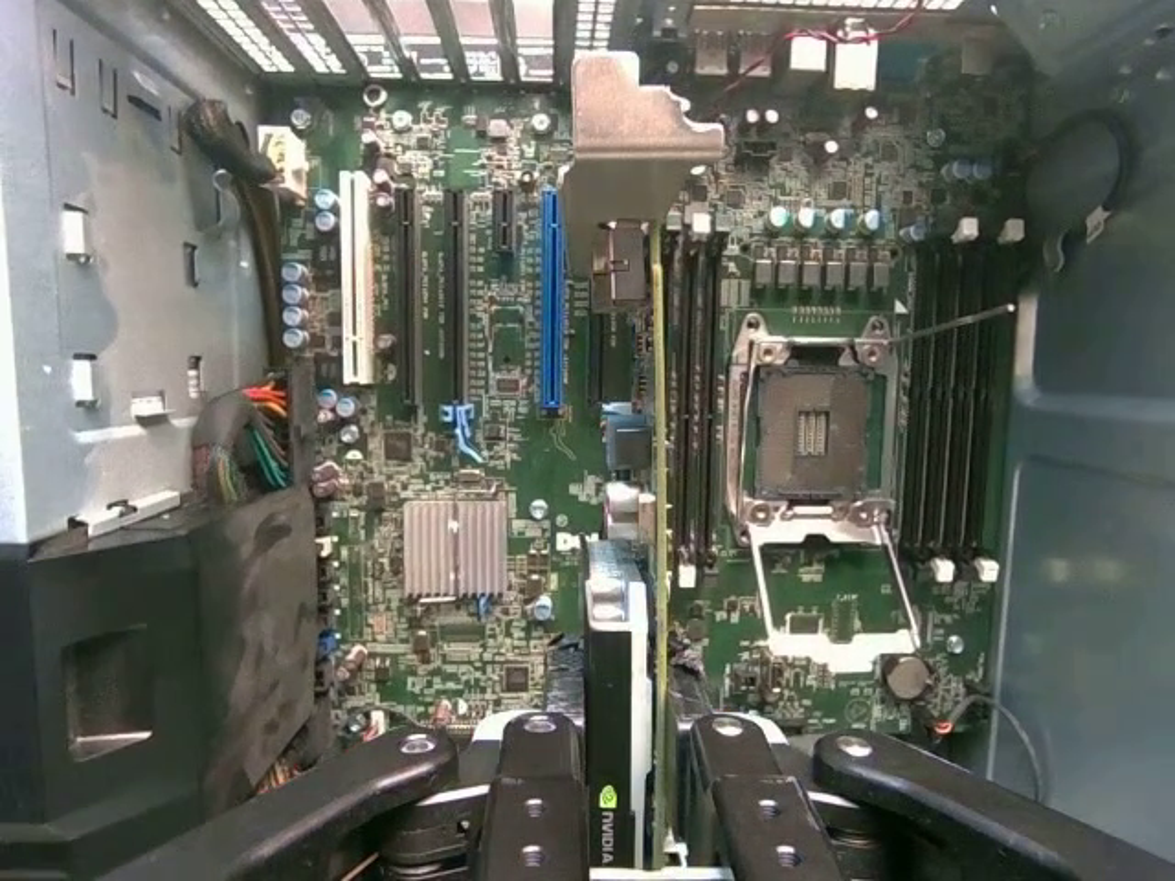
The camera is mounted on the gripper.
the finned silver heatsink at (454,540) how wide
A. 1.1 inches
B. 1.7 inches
B. 1.7 inches
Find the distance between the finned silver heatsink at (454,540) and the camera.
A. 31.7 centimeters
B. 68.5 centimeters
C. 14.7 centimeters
A. 31.7 centimeters
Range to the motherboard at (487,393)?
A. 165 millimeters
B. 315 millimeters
B. 315 millimeters
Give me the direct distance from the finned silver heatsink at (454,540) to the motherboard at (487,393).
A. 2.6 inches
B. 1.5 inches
A. 2.6 inches
